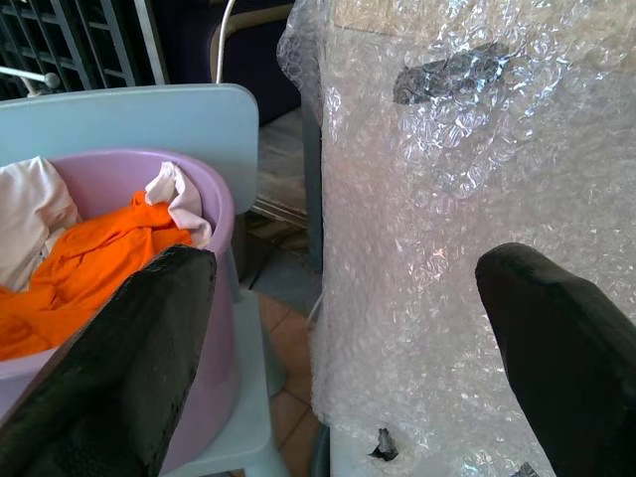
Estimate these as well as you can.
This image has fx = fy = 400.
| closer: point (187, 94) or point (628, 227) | Point (628, 227). |
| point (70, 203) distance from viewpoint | 50.8 centimeters. |
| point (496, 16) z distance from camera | 15.4 centimeters. |
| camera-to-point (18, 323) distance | 36.5 centimeters. |
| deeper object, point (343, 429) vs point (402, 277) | Point (343, 429). |
